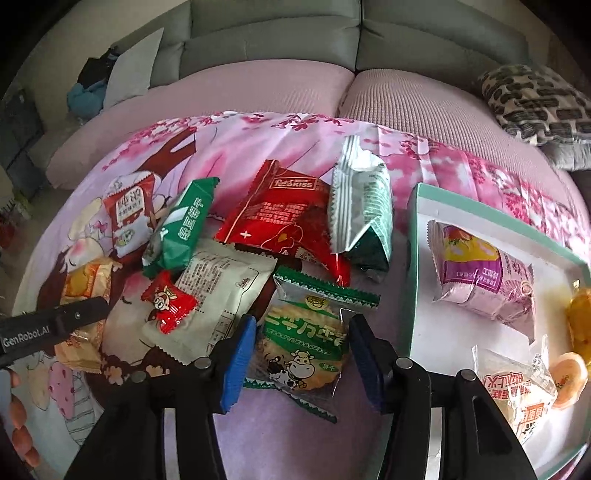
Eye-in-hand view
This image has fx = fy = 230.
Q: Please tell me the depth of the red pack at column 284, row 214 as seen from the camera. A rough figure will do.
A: 12 cm.
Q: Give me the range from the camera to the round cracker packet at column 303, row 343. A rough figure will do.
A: 11 cm.
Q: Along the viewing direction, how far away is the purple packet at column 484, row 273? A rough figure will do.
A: 10 cm.
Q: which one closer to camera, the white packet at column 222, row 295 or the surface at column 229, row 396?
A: The surface at column 229, row 396.
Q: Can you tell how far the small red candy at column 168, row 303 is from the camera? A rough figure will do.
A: 11 cm.
